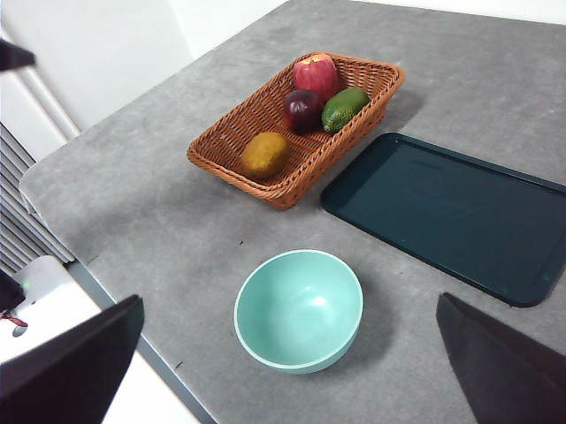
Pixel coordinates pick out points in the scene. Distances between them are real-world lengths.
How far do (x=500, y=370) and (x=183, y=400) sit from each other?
36.4 cm

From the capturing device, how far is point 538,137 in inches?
19.81

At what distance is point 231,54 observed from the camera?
86.6 centimetres

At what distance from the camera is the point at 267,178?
53.2 centimetres

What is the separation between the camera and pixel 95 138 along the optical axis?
2.489 feet

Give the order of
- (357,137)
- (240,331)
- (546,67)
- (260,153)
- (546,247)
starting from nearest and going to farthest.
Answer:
(240,331)
(546,247)
(260,153)
(357,137)
(546,67)

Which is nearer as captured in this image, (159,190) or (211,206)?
(211,206)

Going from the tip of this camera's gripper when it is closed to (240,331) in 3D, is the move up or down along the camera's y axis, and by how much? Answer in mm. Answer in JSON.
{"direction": "down", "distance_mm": 82}

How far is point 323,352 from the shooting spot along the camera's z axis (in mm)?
376

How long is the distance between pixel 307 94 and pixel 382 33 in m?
0.31

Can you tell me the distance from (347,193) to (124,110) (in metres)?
0.53

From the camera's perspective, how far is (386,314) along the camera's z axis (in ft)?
1.30

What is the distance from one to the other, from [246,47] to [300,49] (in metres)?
0.14

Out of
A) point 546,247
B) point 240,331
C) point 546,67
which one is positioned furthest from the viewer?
point 546,67

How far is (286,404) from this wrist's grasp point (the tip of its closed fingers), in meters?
0.28

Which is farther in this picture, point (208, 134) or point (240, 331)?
point (208, 134)

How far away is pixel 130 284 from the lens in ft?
1.63

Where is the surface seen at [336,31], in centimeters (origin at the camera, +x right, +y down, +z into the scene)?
(9.5, -37.0, 82.2)

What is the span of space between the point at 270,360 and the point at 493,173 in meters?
0.34

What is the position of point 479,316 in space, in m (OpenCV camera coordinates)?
(0.049, 0.027, 0.103)

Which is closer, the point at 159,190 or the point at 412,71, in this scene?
the point at 159,190

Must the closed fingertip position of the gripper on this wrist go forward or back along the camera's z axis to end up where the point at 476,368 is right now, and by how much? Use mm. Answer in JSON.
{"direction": "back", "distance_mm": 23}

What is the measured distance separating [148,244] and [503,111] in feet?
1.69

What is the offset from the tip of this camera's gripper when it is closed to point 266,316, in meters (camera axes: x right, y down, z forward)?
(-0.025, 0.078, 0.283)

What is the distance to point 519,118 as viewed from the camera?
53.1cm

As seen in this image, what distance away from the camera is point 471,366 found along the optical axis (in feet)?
0.34

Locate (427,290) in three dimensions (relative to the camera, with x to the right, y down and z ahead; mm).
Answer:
(138, 80, 402)
